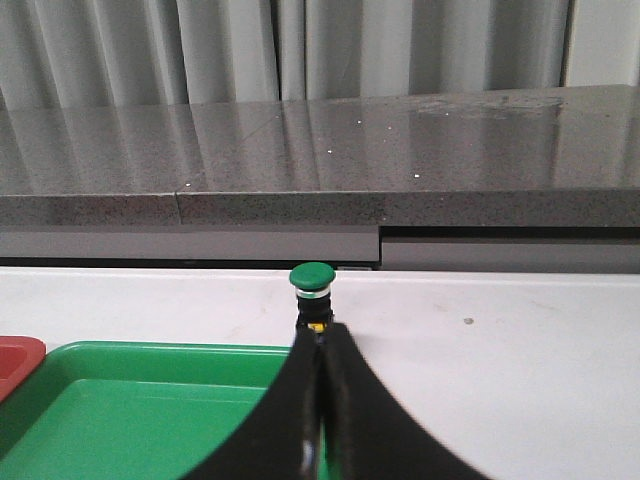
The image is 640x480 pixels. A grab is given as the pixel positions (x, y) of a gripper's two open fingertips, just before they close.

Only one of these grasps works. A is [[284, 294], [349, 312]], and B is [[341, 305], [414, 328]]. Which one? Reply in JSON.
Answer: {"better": "A", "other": "finger_hits_object"}

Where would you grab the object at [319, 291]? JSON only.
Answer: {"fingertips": [[280, 307], [349, 301]]}

